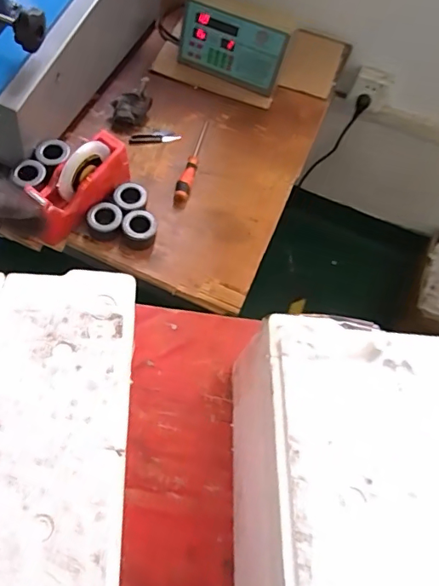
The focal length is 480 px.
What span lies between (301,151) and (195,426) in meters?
0.600

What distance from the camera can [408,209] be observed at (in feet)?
5.143

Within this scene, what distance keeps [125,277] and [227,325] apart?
241 mm

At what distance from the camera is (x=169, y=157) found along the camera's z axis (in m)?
0.928

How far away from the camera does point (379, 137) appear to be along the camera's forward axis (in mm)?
1359

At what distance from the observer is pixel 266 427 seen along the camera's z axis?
601mm

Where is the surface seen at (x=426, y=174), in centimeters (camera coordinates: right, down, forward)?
(55.5, -33.4, 142.6)

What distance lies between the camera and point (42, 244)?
79.7cm

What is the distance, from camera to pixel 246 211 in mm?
908

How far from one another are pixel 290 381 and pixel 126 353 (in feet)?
0.566

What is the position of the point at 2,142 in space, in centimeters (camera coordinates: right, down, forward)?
(-37.0, -25.8, 76.0)

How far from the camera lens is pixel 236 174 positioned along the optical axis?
946 mm

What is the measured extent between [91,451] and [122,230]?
0.436 metres

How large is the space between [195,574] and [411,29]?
1.156 metres

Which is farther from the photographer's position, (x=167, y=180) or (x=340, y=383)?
(x=167, y=180)

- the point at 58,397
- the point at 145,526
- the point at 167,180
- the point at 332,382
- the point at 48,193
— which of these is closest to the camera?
the point at 58,397

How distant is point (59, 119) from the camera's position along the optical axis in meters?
1.086

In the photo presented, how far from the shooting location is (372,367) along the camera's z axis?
55.5cm

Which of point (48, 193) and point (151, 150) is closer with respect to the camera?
point (48, 193)

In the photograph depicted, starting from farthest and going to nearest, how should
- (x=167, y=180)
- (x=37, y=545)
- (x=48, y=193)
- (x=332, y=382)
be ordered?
(x=167, y=180) > (x=48, y=193) > (x=332, y=382) > (x=37, y=545)

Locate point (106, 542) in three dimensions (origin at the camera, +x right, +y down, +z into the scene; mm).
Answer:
(-101, 217, 431)

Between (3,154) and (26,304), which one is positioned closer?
(26,304)

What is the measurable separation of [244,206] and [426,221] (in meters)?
0.875
